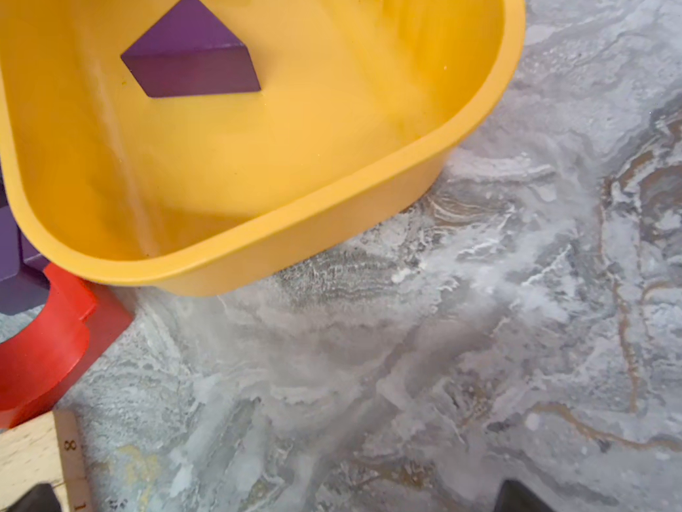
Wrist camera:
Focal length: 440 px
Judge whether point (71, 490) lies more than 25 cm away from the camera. Nope.
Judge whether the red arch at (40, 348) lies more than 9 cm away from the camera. Yep.
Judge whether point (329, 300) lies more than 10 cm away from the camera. Yep.
